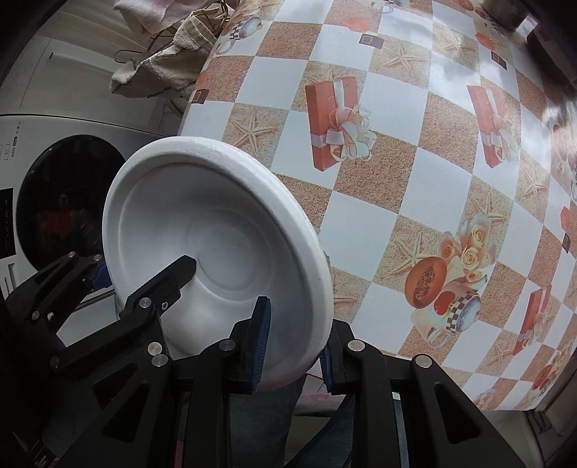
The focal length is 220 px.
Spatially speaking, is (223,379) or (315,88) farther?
(315,88)

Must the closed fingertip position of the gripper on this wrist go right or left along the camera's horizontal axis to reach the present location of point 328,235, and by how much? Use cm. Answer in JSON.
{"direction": "right", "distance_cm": 2.9}

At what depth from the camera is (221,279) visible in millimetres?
131

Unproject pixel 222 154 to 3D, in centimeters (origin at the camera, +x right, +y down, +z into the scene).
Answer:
(-2.4, -3.1, 7.0)

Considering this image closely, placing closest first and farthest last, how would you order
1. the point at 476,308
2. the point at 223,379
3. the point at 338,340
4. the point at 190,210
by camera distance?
the point at 223,379, the point at 338,340, the point at 190,210, the point at 476,308

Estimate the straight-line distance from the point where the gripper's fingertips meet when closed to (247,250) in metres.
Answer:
0.042

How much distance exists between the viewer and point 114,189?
8.3cm

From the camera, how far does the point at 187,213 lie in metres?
0.116

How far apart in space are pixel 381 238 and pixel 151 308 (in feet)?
0.533

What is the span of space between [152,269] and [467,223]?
0.785ft

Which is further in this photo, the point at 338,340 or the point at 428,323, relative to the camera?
the point at 428,323

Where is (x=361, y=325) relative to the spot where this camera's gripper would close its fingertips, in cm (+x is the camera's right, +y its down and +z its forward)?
(6.1, 3.5, 5.3)

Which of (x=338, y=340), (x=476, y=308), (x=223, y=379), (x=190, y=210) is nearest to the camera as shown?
(x=223, y=379)

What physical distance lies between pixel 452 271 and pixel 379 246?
0.236 ft

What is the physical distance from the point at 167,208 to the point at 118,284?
0.184ft

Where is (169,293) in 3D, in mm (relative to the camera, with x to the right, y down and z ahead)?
(-67, 27, 109)

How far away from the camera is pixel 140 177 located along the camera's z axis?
3.39 inches

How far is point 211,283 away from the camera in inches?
5.24

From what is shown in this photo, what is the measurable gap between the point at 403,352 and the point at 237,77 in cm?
31.4

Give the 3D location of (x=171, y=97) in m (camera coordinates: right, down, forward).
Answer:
(-0.238, -0.295, 0.322)

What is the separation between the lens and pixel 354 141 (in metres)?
0.159

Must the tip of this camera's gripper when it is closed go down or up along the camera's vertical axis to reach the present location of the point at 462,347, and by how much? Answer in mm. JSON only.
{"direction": "down", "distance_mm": 67}

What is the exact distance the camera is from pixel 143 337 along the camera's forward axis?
0.076 metres

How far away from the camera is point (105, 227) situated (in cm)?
9.2

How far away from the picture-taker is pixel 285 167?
17.8cm

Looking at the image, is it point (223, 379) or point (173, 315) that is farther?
point (173, 315)

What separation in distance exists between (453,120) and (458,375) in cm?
25.7
